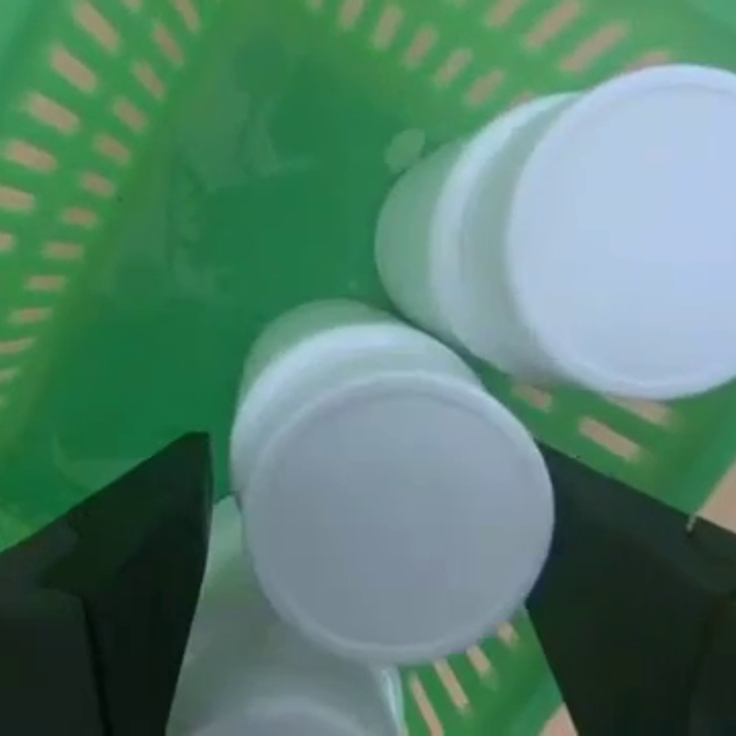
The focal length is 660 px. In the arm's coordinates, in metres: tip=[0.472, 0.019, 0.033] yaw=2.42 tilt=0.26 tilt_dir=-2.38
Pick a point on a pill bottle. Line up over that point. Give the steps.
Pill bottle: at (395, 481)
Where the gripper would land: (345, 479)
Gap right in the picture ≈ 0.001 m
Gap up in the picture ≈ 0.009 m
Picture right, in the arm's axes = (cos(yaw), sin(yaw)) = (cos(2.42), sin(2.42)) = (-0.751, 0.661)
Picture up, in the arm's axes = (-sin(yaw), cos(yaw)) = (-0.661, -0.751)
Move = gap right × picture right + gap up × picture up = 0.001 × (-0.751, 0.661) + 0.009 × (-0.661, -0.751) = (-0.007, -0.006) m
New position = tip + move = (0.472, 0.019) + (-0.007, -0.006) = (0.465, 0.013) m
Distance to move = √((-0.007)² + (-0.006)²) = 0.009 m
Lined up before moving (within 0.02 m)? 0.009 < 0.02, so yes
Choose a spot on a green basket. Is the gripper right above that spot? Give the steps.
Green basket: at (37, 266)
Where the gripper would land: (345, 479)
Gap right in the picture ≈ -0.058 m
Gap up in the picture ≈ 0.036 m
Picture right, in the arm's axes = (cos(yaw), sin(yaw)) = (cos(2.42), sin(2.42)) = (-0.751, 0.661)
Picture up, in the arm's axes = (-sin(yaw), cos(yaw)) = (-0.661, -0.751)
Move = gap right × picture right + gap up × picture up = -0.058 × (-0.751, 0.661) + 0.036 × (-0.661, -0.751) = (0.020, -0.065) m
New position = tip + move = (0.472, 0.019) + (0.020, -0.065) = (0.492, -0.046) m
Distance to move = √(0.020² + (-0.065)²) = 0.068 m
Lined up (within 0.02 m)? 0.068 ≥ 0.02, so no
